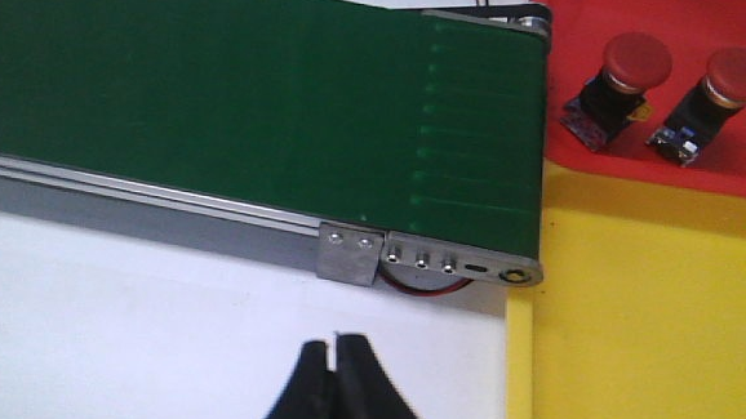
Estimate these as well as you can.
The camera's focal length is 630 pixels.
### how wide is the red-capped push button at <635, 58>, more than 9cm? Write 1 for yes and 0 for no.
0

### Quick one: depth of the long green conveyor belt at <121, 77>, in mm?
351

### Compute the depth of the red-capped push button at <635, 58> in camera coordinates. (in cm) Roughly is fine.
36

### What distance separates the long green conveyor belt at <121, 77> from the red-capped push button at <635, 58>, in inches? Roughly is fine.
11

